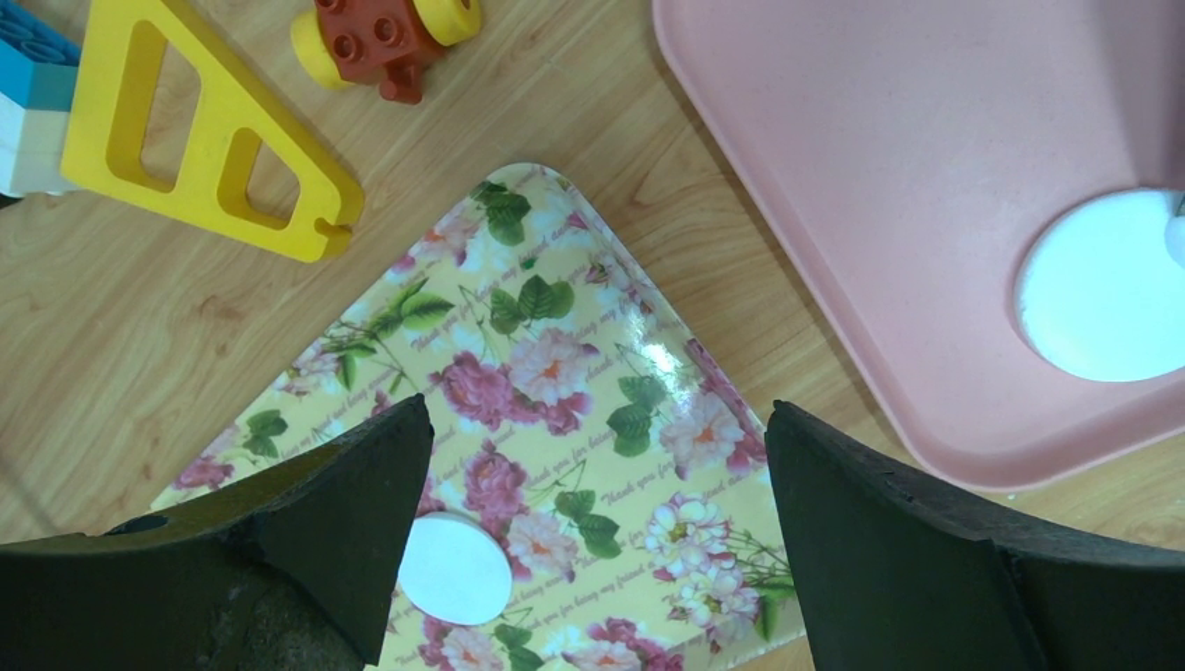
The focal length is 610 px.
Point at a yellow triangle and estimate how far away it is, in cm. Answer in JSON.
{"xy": [245, 118], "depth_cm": 23.0}
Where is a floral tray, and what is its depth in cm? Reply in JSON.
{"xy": [598, 450], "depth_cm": 24.9}
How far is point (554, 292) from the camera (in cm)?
23.5
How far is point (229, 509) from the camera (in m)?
0.079
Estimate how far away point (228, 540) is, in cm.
6.8
